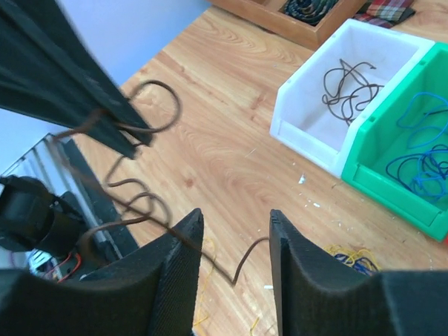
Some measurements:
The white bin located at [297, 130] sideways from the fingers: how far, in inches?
Estimate: 2.6 inches to the right.
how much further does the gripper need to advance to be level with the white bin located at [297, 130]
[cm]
22.6 centimeters more.
